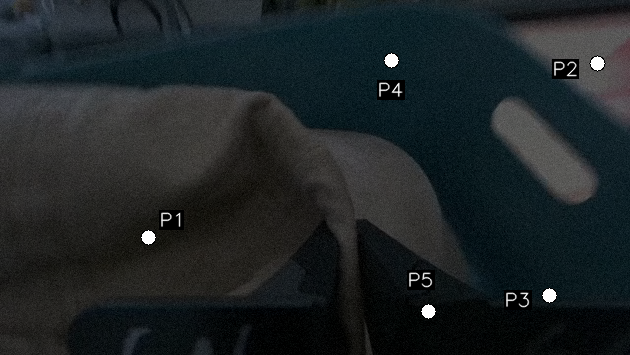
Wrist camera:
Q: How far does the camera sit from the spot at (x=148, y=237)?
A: 5.6 in
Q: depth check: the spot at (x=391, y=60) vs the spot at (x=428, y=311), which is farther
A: the spot at (x=391, y=60)
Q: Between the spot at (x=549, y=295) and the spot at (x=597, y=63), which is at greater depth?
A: the spot at (x=597, y=63)
